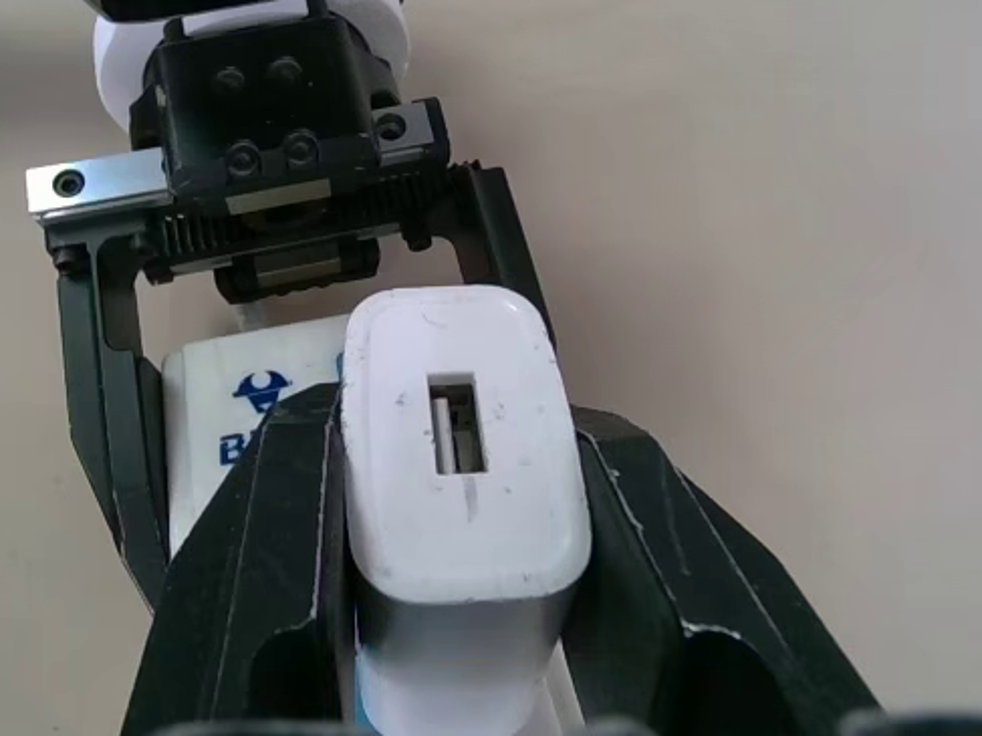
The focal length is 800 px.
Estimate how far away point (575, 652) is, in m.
0.08
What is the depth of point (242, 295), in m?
0.18
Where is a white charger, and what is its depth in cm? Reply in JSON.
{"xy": [464, 482], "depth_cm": 7.5}
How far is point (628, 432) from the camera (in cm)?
8.2
